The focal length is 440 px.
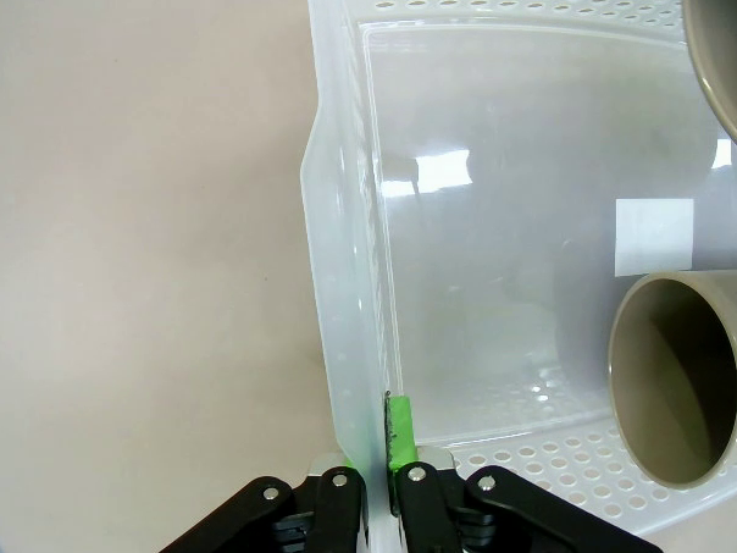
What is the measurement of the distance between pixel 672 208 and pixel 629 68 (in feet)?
0.232

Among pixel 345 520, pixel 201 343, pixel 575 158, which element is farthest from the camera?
pixel 201 343

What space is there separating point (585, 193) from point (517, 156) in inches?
1.41

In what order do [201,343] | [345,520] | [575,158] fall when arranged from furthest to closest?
1. [201,343]
2. [575,158]
3. [345,520]

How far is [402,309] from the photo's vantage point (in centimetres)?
19.8

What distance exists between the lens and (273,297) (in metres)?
0.204

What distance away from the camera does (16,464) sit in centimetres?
24.8

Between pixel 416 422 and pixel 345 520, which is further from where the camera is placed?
pixel 416 422

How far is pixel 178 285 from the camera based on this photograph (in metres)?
0.206

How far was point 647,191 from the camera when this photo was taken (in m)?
0.179

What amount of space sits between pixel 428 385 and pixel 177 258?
0.137 meters

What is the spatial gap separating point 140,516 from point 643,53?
0.405m

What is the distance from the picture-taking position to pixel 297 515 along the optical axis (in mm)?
90

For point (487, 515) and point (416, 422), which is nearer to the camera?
point (487, 515)

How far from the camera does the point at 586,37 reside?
16.5 centimetres

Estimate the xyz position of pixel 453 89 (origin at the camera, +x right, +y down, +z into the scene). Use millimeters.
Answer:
(36, -80, 176)

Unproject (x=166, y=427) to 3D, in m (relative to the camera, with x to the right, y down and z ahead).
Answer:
(-0.115, 0.086, 0.224)

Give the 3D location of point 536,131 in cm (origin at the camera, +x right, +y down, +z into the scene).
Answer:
(7.3, -6.4, 17.7)

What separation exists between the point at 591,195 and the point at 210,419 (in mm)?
222

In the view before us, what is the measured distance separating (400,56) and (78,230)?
0.187 meters

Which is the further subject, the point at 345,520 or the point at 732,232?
the point at 732,232

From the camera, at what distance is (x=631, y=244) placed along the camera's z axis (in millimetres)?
185

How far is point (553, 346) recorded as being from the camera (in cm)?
19.9
